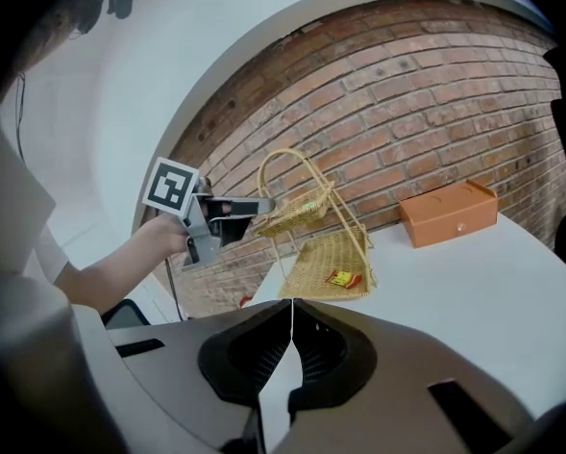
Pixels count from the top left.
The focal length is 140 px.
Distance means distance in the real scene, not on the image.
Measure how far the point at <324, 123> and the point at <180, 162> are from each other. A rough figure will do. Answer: roughly 68 cm
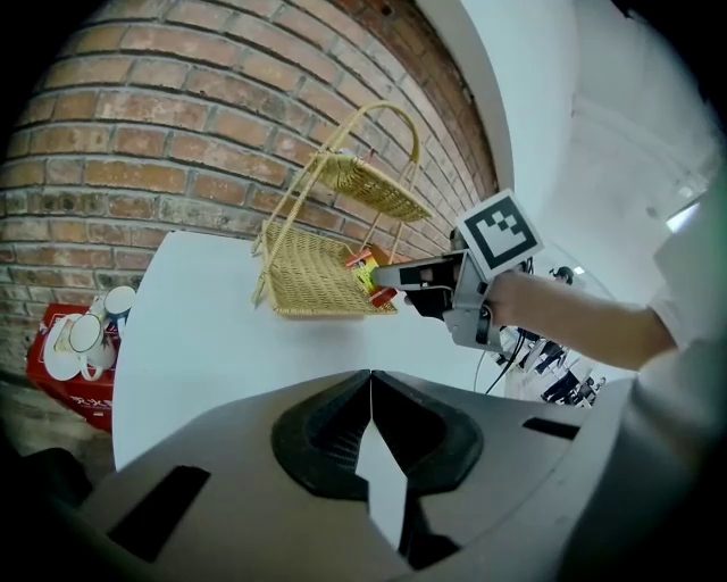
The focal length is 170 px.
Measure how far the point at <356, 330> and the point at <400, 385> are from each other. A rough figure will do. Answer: roughly 22 cm
